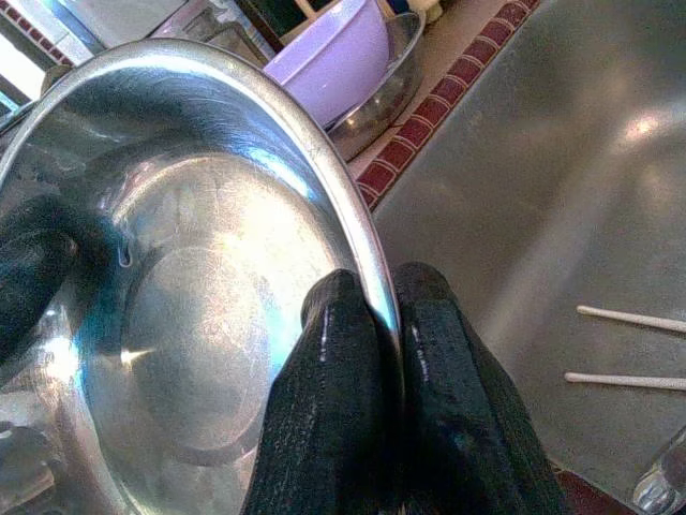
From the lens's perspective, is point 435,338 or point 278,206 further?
point 278,206

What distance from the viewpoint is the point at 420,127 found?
264 mm

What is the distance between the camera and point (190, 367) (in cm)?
13.9

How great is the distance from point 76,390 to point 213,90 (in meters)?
0.124

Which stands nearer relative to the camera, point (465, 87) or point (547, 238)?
point (465, 87)

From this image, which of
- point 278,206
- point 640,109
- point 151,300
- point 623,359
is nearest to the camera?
point 278,206

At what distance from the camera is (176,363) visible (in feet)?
0.468

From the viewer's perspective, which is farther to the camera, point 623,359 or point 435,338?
point 623,359

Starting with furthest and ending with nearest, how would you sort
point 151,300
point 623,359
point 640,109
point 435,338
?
point 640,109 → point 623,359 → point 151,300 → point 435,338

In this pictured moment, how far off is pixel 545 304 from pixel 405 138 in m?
0.149

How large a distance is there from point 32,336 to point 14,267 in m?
0.028

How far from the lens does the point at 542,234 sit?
312 millimetres

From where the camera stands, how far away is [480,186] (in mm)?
285

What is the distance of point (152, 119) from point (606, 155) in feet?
1.062

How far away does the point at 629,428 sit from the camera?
0.761 ft

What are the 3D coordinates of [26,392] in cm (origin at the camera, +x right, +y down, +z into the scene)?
(-11.3, 5.0, 15.4)

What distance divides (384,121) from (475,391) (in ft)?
0.770

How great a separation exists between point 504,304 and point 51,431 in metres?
0.262

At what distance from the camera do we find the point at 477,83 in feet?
0.902

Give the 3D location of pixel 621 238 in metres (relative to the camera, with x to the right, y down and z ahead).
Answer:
(0.193, -0.010, 0.296)

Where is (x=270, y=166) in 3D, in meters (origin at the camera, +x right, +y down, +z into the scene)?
(-0.020, -0.024, 0.120)

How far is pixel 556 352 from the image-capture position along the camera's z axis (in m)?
0.277

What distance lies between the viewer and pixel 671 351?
239 mm
